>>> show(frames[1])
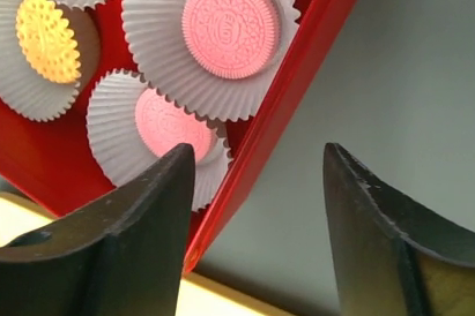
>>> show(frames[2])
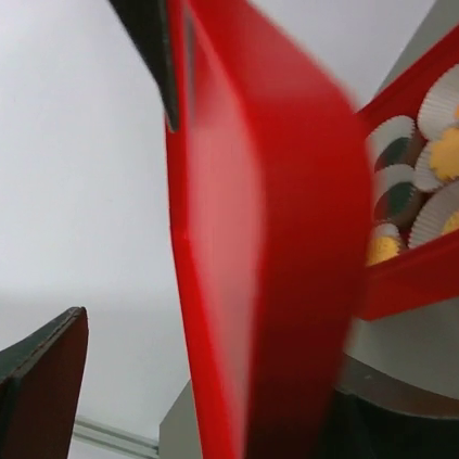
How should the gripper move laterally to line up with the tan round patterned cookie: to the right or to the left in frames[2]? Right.
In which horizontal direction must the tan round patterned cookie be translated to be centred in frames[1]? Right.
